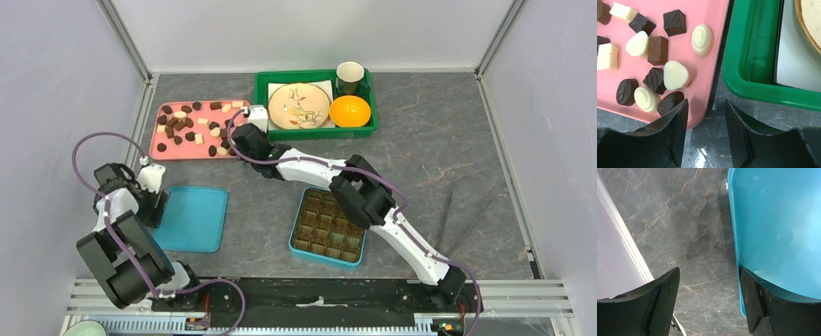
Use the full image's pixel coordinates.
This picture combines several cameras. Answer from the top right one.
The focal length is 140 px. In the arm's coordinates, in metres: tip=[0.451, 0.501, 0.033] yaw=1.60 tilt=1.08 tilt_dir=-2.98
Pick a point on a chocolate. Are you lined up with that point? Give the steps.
Chocolate: pixel (677, 75)
Where the gripper would land if lowered straight down: (706, 103)
Error right in the image ≈ -0.030 m
Error up in the image ≈ 0.031 m
Image right, in the arm's axes = (cos(yaw), sin(yaw)) = (cos(1.60), sin(1.60)) = (-0.029, 1.000)
Image up, in the arm's axes = (-sin(yaw), cos(yaw)) = (-1.000, -0.029)
Move = error right × image right + error up × image up = -0.030 × (-0.029, 1.000) + 0.031 × (-1.000, -0.029) = (-0.030, -0.031) m
New position = tip + move = (0.451, 0.501) + (-0.030, -0.031) = (0.421, 0.470) m
Length of the move = √((-0.030)² + (-0.031)²) = 0.043 m
Lined up (within 0.02 m)? 0.043 ≥ 0.02, so no
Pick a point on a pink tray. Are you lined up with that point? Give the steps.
Pink tray: pixel (712, 18)
Where the gripper would land if lowered straight down: (706, 103)
Error right in the image ≈ 0.008 m
Error up in the image ≈ 0.107 m
Image right, in the arm's axes = (cos(yaw), sin(yaw)) = (cos(1.60), sin(1.60)) = (-0.029, 1.000)
Image up, in the arm's axes = (-sin(yaw), cos(yaw)) = (-1.000, -0.029)
Move = error right × image right + error up × image up = 0.008 × (-0.029, 1.000) + 0.107 × (-1.000, -0.029) = (-0.107, 0.005) m
New position = tip + move = (0.451, 0.501) + (-0.107, 0.005) = (0.344, 0.506) m
Length of the move = √((-0.107)² + 0.005²) = 0.107 m
Lined up (within 0.02 m)? 0.107 ≥ 0.02, so no
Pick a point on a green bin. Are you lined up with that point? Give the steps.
Green bin: pixel (751, 46)
Where the gripper would land if lowered straight down: (706, 103)
Error right in the image ≈ 0.052 m
Error up in the image ≈ 0.064 m
Image right, in the arm's axes = (cos(yaw), sin(yaw)) = (cos(1.60), sin(1.60)) = (-0.029, 1.000)
Image up, in the arm's axes = (-sin(yaw), cos(yaw)) = (-1.000, -0.029)
Move = error right × image right + error up × image up = 0.052 × (-0.029, 1.000) + 0.064 × (-1.000, -0.029) = (-0.066, 0.050) m
New position = tip + move = (0.451, 0.501) + (-0.066, 0.050) = (0.385, 0.551) m
Length of the move = √((-0.066)² + 0.050²) = 0.083 m
Lined up (within 0.02 m)? 0.083 ≥ 0.02, so no
